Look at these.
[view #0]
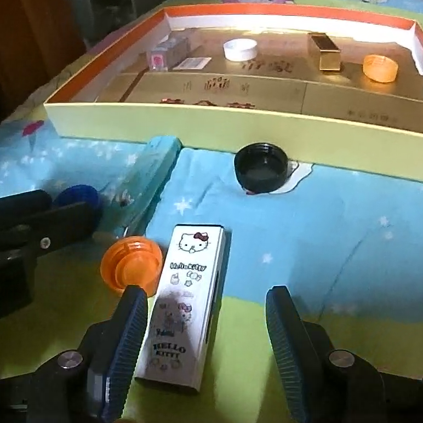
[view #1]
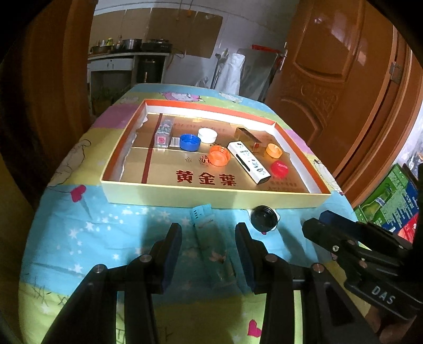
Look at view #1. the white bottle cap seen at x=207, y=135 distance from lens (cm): 24
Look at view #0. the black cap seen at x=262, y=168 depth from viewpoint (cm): 18
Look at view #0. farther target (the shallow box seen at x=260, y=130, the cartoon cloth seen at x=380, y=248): shallow box
